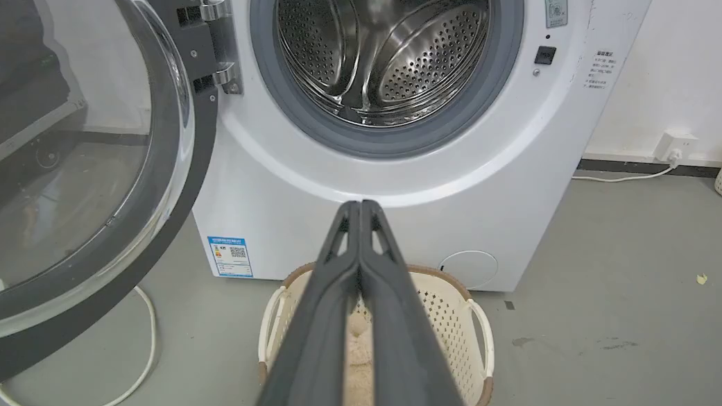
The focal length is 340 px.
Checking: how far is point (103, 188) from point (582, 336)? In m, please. 0.802m
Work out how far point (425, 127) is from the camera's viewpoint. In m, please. 0.497m
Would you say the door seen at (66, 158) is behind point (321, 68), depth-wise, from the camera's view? No
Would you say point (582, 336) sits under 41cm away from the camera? No
